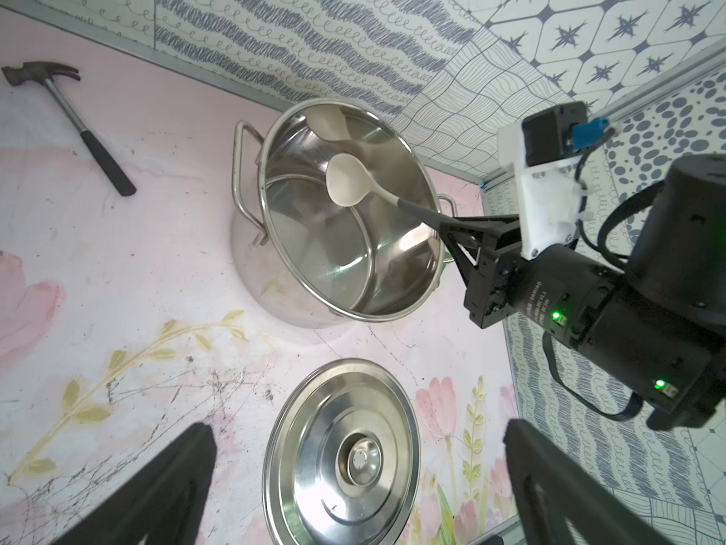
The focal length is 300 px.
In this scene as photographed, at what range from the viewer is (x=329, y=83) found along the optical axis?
52.7cm

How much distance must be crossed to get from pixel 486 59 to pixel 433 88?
0.095 m

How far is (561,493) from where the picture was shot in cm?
7.3

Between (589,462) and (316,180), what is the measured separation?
775 millimetres

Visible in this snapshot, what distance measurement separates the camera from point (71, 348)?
1.038 ft

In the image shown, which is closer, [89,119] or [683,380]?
[683,380]

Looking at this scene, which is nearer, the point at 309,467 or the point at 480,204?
the point at 309,467

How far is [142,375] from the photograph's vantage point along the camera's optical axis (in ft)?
1.131

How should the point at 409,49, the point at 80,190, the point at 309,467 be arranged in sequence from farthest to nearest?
the point at 409,49 → the point at 309,467 → the point at 80,190

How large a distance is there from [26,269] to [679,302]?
525 mm

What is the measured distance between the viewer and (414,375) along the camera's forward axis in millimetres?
565

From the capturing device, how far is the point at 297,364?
0.448m

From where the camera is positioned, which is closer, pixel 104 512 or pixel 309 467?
pixel 104 512

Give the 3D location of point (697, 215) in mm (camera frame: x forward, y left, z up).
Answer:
(135, -146, 23)

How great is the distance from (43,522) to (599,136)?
530mm

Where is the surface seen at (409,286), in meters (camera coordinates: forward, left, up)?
(0.436, -0.067, -0.018)

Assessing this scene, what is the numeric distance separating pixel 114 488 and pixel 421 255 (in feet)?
1.435

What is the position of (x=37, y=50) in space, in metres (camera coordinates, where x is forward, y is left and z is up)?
(0.353, 0.389, 0.249)

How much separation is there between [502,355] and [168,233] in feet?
2.311

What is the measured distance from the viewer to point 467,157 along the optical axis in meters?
0.778

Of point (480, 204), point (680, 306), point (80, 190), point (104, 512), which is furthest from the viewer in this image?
point (480, 204)

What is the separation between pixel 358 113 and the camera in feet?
1.313

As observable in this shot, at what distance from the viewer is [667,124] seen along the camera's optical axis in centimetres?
58.9
